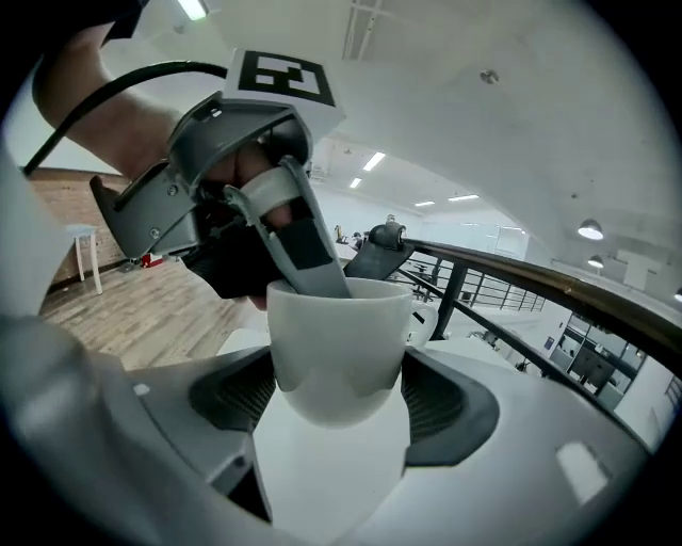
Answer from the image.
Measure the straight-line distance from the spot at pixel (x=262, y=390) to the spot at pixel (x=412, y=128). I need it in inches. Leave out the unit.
105.2
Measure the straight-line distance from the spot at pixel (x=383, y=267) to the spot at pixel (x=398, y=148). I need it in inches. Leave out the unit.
71.4
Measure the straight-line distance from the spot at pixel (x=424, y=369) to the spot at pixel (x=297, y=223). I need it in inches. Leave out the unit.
4.0
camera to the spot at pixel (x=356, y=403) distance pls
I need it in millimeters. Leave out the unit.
83
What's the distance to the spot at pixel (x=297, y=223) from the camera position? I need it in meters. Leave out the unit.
0.072
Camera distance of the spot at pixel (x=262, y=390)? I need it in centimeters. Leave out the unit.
8.6
